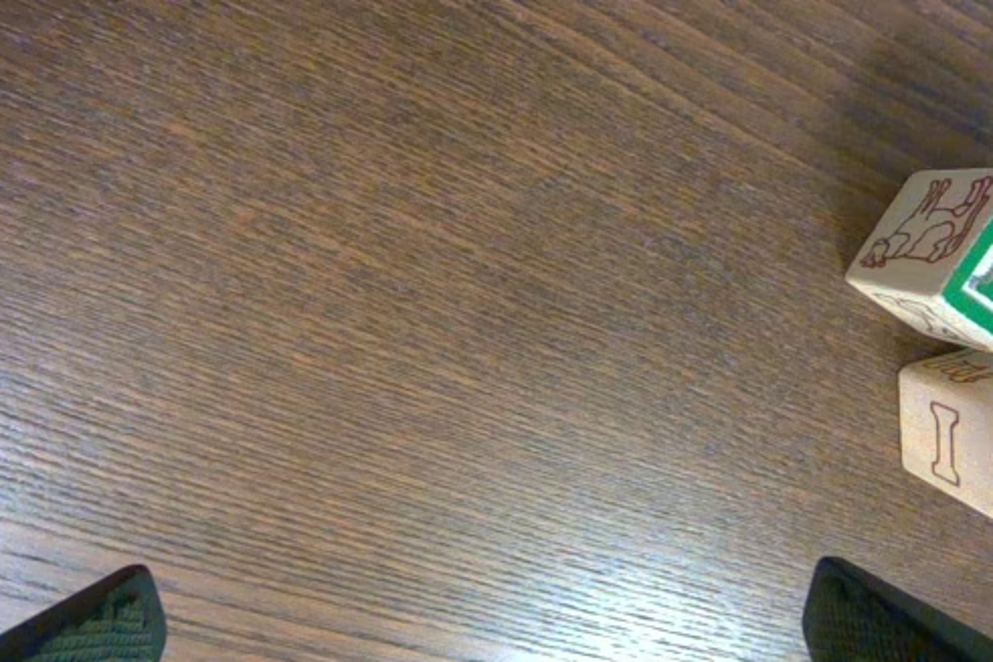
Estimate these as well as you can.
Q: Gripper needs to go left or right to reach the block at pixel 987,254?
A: right
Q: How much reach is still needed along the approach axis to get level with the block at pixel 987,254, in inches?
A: 2.2
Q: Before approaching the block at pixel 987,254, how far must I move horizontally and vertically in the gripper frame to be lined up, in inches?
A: right 3.9; up 1.4
